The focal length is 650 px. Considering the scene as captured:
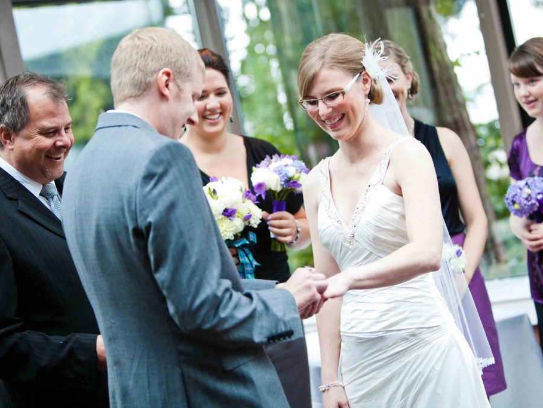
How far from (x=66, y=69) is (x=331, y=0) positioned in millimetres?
2080

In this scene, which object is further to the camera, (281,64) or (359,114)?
(281,64)

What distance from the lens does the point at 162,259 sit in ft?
5.04

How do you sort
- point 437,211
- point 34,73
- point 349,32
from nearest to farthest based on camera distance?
point 437,211 < point 34,73 < point 349,32

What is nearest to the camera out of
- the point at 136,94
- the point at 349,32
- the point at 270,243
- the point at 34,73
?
the point at 136,94

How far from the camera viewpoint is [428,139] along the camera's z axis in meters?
3.32

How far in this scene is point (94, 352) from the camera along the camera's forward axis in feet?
6.82

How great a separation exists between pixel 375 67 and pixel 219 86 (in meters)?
1.13

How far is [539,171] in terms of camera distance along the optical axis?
3.36 metres

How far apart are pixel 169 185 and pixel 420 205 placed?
0.85 metres

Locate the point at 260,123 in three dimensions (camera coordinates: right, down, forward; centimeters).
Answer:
(-9, -65, 525)

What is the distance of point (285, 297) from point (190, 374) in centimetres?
31

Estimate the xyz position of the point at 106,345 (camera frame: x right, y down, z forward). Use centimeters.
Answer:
(-43, 37, 171)

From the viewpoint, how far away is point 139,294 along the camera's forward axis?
5.30 feet

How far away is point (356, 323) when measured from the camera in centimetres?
227

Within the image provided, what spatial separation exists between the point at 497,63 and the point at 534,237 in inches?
77.0

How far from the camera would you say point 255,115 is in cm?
524

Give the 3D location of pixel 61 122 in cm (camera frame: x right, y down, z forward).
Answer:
(-76, -29, 236)

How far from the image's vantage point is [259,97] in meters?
5.24

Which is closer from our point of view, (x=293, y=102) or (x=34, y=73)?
(x=34, y=73)

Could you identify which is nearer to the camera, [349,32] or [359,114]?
[359,114]

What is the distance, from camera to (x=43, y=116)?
7.60 ft

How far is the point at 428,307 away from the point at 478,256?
1.08m
